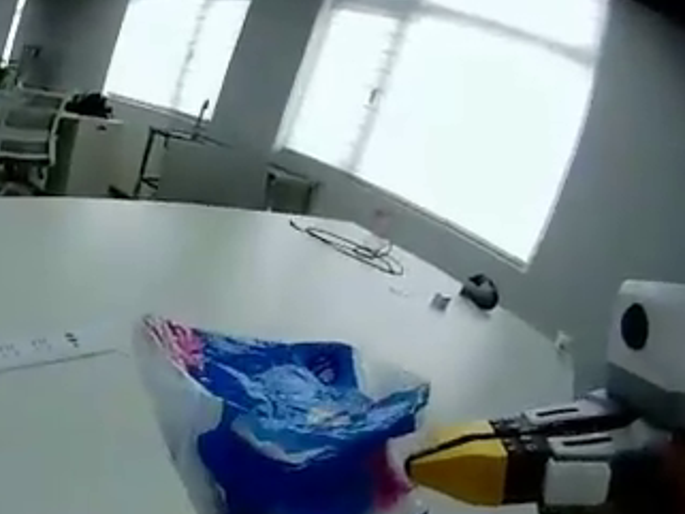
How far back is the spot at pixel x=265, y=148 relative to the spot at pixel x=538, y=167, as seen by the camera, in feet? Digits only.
2.5
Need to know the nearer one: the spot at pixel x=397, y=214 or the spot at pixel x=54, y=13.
spot at pixel x=397, y=214
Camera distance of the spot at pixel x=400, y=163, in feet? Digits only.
8.4
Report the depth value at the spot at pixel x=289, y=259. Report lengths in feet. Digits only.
3.6
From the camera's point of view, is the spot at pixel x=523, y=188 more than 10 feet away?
no
